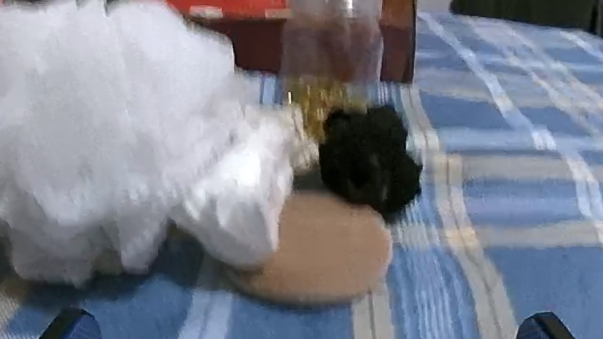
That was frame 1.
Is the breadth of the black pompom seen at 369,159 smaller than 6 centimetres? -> Yes
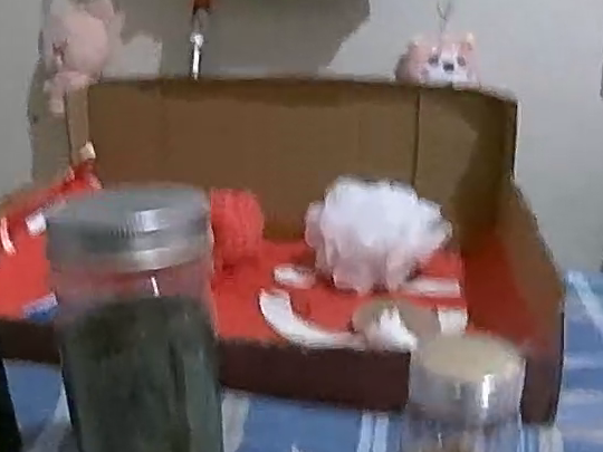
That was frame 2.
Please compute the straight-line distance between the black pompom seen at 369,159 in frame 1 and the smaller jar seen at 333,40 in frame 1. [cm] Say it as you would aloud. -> Six centimetres
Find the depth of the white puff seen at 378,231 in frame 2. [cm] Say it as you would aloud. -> Forty-seven centimetres
